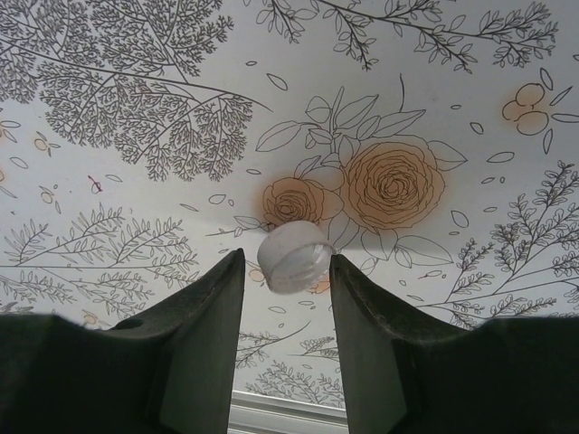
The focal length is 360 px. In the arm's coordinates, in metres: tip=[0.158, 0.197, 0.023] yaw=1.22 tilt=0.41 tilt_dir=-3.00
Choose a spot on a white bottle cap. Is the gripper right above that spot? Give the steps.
White bottle cap: at (294, 255)
Going straight down, the gripper lands at: (287, 261)
Error right in the image ≈ 0.003 m
Error up in the image ≈ 0.006 m
Image right, in the arm's axes = (cos(yaw), sin(yaw)) = (cos(1.22), sin(1.22)) = (0.344, 0.939)
Image up, in the arm's axes = (-sin(yaw), cos(yaw)) = (-0.939, 0.344)
Move = error right · image right + error up · image up = 0.003 · (0.344, 0.939) + 0.006 · (-0.939, 0.344) = (-0.005, 0.005) m
Goal = tip + move = (0.158, 0.197) + (-0.005, 0.005) = (0.153, 0.202) m
Length of the move = √((-0.005)² + 0.005²) = 0.007 m
Lined up (within 0.02 m)? 0.007 < 0.02, so yes
